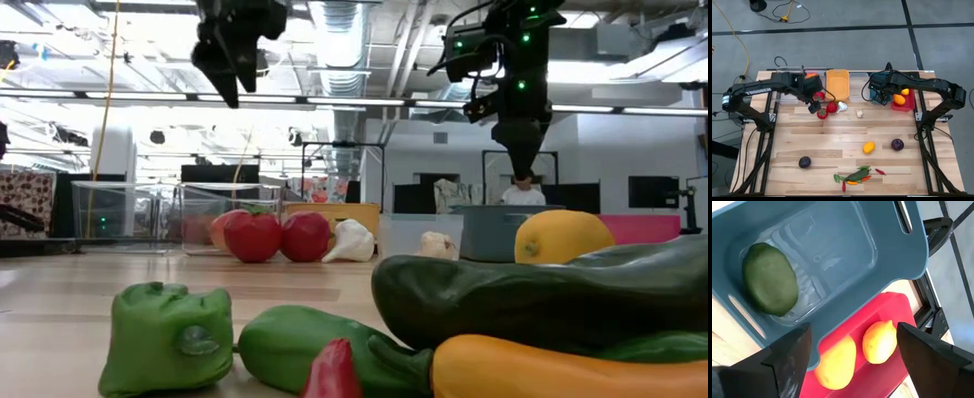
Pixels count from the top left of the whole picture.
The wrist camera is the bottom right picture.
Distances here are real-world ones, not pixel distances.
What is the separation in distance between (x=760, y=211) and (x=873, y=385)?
0.862ft

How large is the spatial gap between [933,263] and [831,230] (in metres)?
1.655

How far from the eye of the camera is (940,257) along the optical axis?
1673mm

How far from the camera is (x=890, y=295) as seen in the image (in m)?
0.225

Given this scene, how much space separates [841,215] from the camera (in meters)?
0.230

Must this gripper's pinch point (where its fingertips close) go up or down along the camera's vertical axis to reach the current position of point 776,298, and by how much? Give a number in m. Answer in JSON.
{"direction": "up", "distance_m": 0.020}

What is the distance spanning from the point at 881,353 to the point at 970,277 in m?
2.257

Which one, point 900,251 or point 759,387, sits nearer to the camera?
point 759,387

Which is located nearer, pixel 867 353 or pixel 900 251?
pixel 900 251

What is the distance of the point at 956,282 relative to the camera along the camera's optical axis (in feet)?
6.209

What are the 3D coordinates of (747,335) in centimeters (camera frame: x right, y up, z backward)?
(-11.3, -4.2, -20.5)

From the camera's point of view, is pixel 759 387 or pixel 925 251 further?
pixel 925 251

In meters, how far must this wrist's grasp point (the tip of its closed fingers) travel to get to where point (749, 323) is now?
0.088

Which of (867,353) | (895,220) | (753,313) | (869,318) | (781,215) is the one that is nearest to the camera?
(753,313)

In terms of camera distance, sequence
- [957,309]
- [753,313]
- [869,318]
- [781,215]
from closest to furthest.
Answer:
1. [753,313]
2. [781,215]
3. [869,318]
4. [957,309]

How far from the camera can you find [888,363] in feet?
0.934

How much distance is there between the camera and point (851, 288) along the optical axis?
25.2cm

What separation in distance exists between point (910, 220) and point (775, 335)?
19.6cm

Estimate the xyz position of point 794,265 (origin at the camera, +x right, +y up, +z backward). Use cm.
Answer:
(-5.8, 4.1, -21.3)

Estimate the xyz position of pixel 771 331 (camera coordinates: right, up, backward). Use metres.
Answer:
(-0.074, -0.034, -0.181)

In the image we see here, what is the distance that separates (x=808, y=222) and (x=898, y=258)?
0.124 meters

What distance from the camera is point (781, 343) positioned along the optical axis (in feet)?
0.246

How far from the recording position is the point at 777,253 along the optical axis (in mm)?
168

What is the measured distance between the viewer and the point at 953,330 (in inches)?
80.24

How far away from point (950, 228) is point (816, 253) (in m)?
0.213

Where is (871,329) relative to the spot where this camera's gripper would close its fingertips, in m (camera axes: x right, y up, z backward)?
(0.035, -0.028, -0.166)

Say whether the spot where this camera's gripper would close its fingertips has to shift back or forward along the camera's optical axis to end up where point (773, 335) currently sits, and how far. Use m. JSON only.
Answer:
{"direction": "forward", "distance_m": 0.068}
